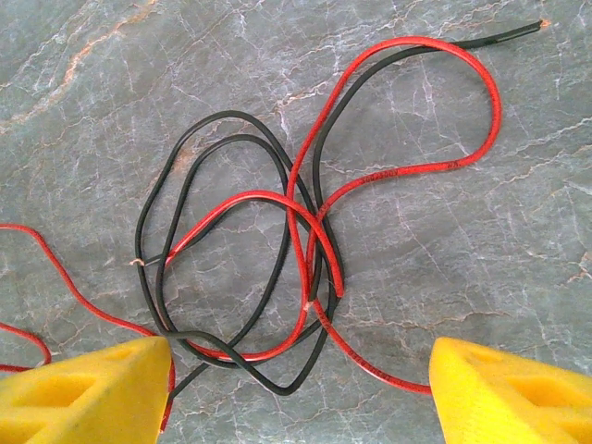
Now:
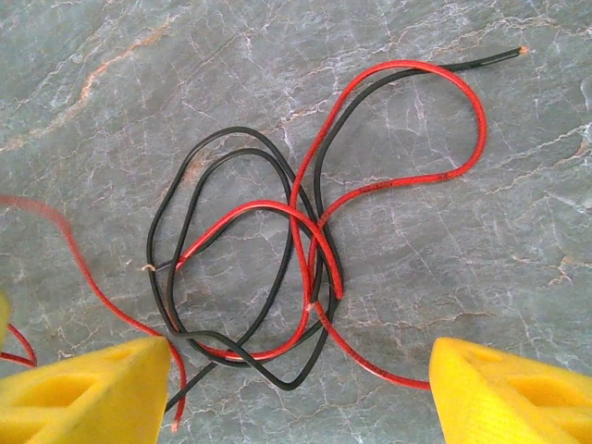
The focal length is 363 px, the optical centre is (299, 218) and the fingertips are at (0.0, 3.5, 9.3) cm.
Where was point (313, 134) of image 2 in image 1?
[312, 119]
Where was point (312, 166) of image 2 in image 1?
[310, 154]
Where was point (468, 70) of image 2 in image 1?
[482, 48]
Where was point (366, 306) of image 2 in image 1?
[369, 304]
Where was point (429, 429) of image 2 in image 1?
[435, 435]
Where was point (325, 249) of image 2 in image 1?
[324, 243]
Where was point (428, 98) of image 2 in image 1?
[437, 79]
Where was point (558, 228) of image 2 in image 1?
[579, 220]
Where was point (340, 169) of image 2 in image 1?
[341, 157]
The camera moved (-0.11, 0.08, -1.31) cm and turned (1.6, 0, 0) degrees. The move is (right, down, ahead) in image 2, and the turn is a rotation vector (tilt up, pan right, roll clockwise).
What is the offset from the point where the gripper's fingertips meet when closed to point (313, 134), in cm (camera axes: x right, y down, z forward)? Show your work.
Same point in image 1: (312, 119)
Lens distortion: small
Without the rotation = (312, 119) rotated by (-1.6, 0, 0) degrees = (312, 130)
Parallax in y = 130 - 134 = -4 px, too small to triangulate
Depth by eye ~ 19.3 cm
Right of the camera = (x - centre x) * depth / focal length = (313 - 299) * 19.3 / 363 = 0.7 cm
Down from the camera = (y - centre y) * depth / focal length = (134 - 218) * 19.3 / 363 = -4.5 cm
From the fingertips = (right, down, depth) - fingertips = (0.7, -4.5, 19.3) - (0.0, 3.5, 9.3) = (0.7, -8.0, 10.0) cm
Between the fingers? no
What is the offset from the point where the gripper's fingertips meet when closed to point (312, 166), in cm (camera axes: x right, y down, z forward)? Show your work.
Same point in image 1: (310, 154)
Lens distortion: small
Without the rotation = (310, 154) rotated by (-1.6, 0, 0) degrees = (310, 164)
Parallax in x = 310 - 312 = -2 px, too small to triangulate
Depth by eye ~ 19.2 cm
Right of the camera = (x - centre x) * depth / focal length = (312 - 299) * 19.2 / 363 = 0.7 cm
Down from the camera = (y - centre y) * depth / focal length = (166 - 218) * 19.2 / 363 = -2.8 cm
From the fingertips = (right, down, depth) - fingertips = (0.7, -2.8, 19.2) - (0.0, 3.5, 9.3) = (0.7, -6.3, 9.9) cm
Between the fingers? no
